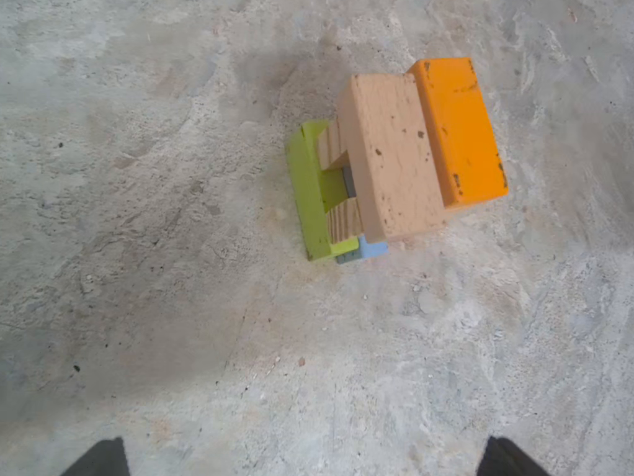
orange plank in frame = Y.
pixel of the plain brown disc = No plain brown disc visible.
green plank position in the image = 307,192
